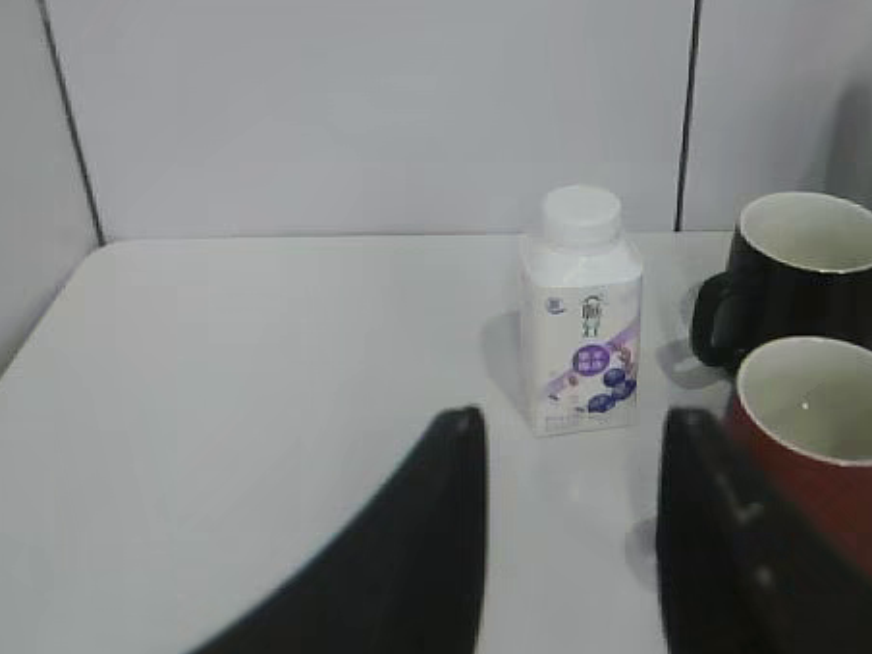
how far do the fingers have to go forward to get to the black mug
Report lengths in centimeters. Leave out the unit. 33.5
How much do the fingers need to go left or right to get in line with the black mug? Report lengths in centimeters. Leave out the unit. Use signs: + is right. 12.4
